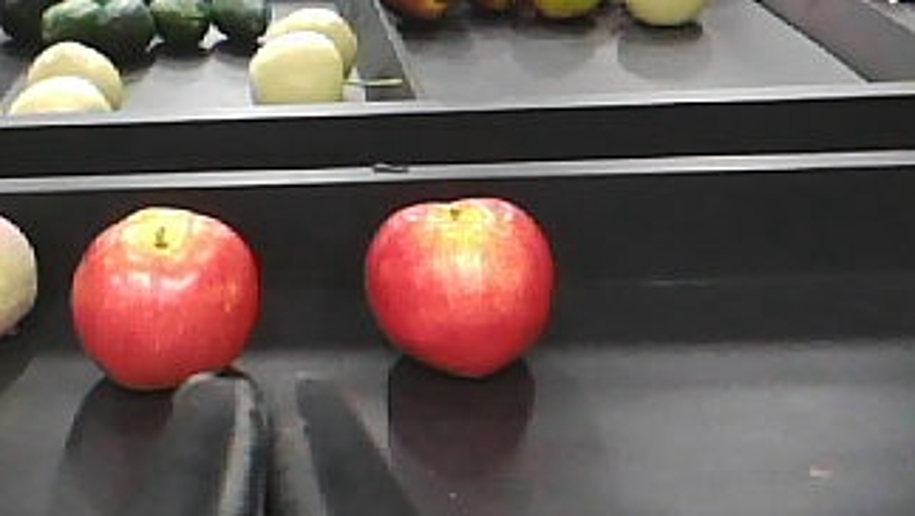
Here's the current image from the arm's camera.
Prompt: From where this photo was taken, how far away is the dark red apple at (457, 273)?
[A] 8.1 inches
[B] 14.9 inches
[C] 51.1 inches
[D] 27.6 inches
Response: D

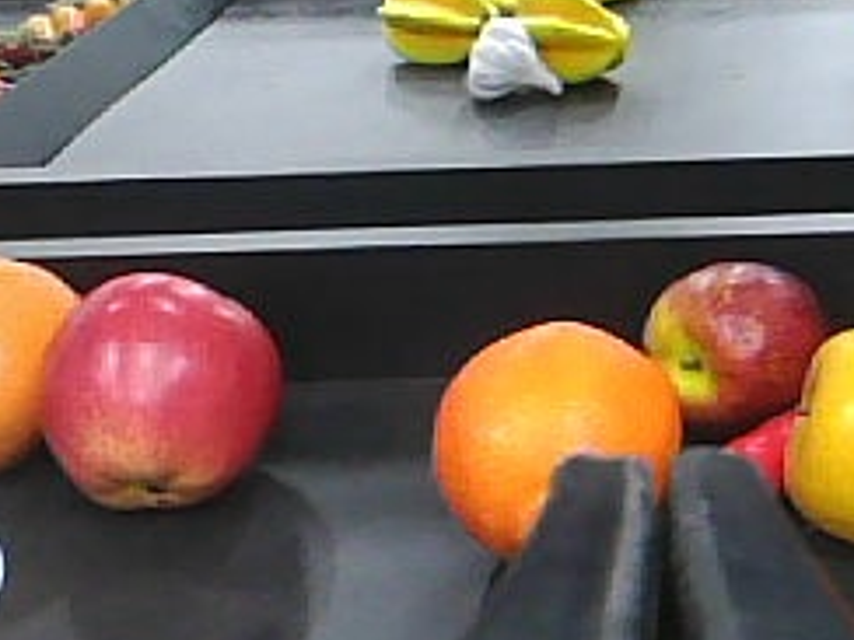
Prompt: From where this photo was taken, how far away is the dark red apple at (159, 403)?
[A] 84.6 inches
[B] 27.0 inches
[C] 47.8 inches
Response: B

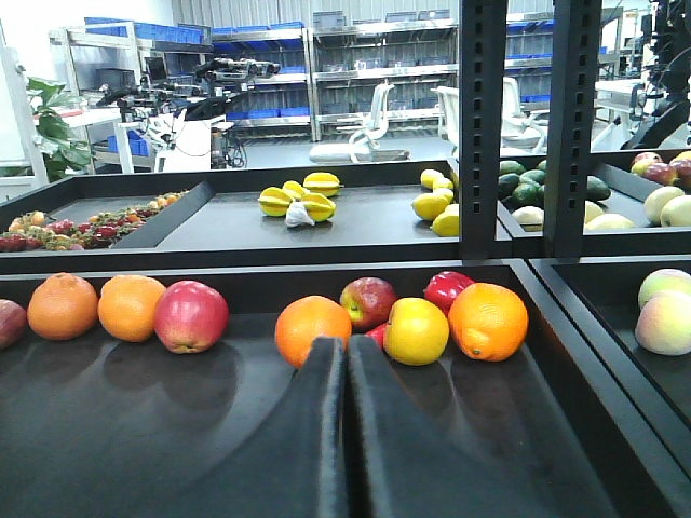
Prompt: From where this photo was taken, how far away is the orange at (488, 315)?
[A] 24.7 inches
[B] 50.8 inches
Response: A

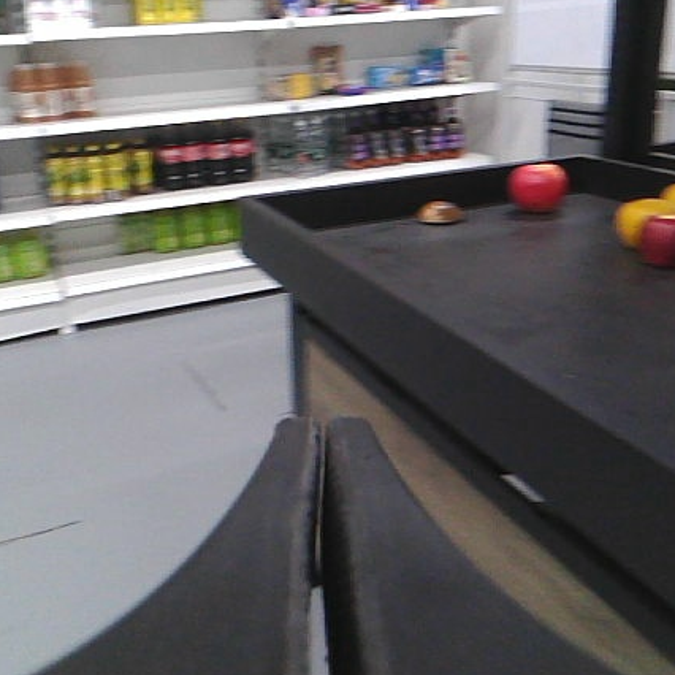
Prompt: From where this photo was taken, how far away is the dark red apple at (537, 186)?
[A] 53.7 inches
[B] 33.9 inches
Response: A

